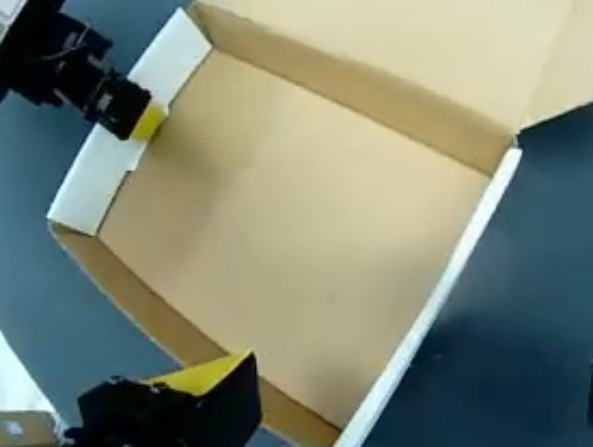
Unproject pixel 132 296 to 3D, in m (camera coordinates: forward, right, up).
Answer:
(0.220, -0.085, -0.037)

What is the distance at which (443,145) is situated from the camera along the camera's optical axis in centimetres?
19.9

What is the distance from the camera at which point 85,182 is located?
245mm

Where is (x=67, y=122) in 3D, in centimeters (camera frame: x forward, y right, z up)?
(30.5, -17.7, 7.0)

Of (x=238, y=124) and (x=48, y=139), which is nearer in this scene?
(x=238, y=124)

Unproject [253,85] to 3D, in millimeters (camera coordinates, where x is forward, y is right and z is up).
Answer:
(255, -28, 78)

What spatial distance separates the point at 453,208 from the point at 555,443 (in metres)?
0.117

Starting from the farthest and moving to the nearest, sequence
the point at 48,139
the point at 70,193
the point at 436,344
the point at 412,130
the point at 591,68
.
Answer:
the point at 48,139 > the point at 70,193 > the point at 412,130 > the point at 436,344 > the point at 591,68

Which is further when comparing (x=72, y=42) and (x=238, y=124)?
(x=238, y=124)

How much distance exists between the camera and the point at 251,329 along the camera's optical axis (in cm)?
21.5

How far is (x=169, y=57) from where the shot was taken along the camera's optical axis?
0.257 meters

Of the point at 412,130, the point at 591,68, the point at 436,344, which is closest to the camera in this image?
the point at 591,68

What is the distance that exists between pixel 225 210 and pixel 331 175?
0.194ft

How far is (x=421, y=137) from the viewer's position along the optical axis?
206 millimetres

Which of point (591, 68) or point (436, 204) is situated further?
point (436, 204)

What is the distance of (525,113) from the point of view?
6.03 inches

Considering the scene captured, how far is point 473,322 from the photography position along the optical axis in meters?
0.182

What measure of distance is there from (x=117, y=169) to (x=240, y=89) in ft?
0.288

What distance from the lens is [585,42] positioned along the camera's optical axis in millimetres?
135

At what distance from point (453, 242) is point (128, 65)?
250 mm

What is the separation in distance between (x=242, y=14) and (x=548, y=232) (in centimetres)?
18.7

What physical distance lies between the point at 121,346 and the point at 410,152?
0.620 feet

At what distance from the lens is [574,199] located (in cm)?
18.0
